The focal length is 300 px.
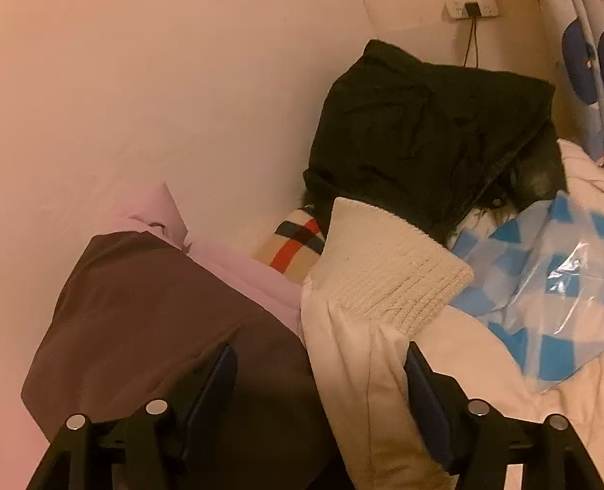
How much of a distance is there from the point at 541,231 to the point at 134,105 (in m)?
0.511

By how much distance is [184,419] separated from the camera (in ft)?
0.210

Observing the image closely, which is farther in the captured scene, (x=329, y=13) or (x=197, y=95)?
(x=329, y=13)

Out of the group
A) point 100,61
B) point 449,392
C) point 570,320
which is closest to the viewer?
point 449,392

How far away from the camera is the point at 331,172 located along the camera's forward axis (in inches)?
15.63

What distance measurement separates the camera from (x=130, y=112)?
240 mm

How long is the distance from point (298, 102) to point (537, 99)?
0.447 m

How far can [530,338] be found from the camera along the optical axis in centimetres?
25.2

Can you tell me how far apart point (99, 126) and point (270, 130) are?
22.9 centimetres

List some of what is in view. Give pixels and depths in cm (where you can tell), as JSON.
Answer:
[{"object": "sleeve", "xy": [356, 382]}, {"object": "black coat", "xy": [424, 134], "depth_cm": 38.5}, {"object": "dark brown cloth", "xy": [161, 324]}, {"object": "small checked fabric", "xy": [298, 241], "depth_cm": 36.0}, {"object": "pale wall", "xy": [147, 76], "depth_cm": 24.5}]

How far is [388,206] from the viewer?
371 mm

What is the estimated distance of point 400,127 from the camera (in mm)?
386

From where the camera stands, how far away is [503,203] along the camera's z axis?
1.362ft

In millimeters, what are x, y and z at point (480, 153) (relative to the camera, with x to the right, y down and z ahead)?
(268, -146, 389)

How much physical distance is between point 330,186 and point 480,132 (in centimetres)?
25.8

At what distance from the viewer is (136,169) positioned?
25.4 cm

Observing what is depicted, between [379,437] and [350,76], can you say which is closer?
[379,437]

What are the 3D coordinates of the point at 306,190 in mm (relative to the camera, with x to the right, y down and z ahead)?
(6, -83, 451)
